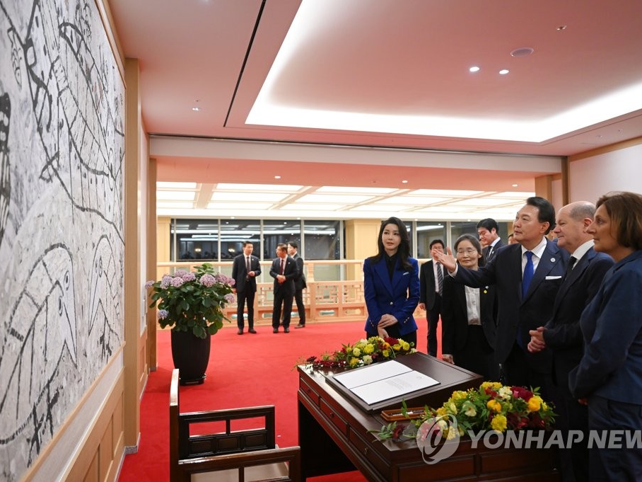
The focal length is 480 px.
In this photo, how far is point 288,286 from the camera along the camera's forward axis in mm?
8786

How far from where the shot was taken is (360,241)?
52.6 ft

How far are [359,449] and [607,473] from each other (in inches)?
36.0

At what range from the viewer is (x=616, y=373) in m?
1.79

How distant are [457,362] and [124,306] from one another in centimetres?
256

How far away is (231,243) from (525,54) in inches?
488

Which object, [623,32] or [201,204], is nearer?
[623,32]

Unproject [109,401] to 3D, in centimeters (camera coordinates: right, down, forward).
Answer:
(-123, 93, 277)

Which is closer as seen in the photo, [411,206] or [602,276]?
[602,276]

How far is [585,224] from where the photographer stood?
2.35 m

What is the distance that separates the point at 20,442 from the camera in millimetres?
1297

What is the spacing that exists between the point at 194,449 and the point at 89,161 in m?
1.53

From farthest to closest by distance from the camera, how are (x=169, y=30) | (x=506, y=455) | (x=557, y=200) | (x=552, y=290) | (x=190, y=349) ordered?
1. (x=557, y=200)
2. (x=190, y=349)
3. (x=169, y=30)
4. (x=552, y=290)
5. (x=506, y=455)

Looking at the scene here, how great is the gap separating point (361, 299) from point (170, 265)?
421cm

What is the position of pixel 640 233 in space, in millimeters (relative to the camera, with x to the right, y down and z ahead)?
(1214, -30, 1821)

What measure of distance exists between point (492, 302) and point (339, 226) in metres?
13.3

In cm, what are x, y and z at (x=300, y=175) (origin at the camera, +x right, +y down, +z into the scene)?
(-32, -104, 760)

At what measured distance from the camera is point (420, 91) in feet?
17.0

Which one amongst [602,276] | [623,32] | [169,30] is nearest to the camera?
[602,276]

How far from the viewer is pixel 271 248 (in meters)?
15.9

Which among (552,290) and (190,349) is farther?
(190,349)

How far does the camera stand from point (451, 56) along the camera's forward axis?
421cm

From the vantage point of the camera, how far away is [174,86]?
170 inches
